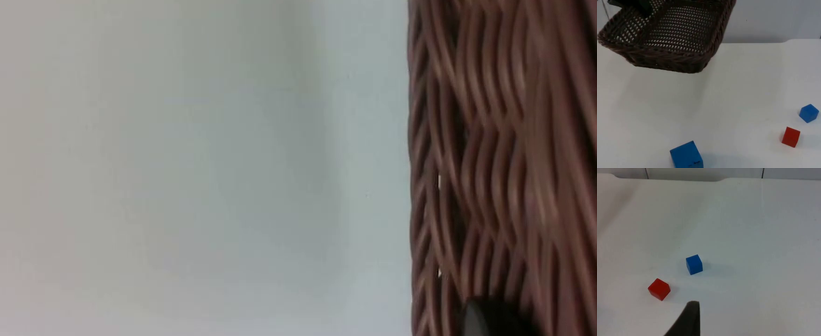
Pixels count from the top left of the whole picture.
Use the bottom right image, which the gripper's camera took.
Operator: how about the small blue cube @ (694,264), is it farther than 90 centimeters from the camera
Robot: No.
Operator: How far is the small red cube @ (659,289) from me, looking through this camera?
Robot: 42.1 centimeters.
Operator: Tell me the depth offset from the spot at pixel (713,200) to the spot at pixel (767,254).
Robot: -14.2 centimeters.
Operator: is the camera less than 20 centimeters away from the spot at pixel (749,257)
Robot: No.
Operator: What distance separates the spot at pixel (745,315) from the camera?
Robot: 40.9 centimeters.
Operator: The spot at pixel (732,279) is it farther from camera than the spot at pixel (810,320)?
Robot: Yes.
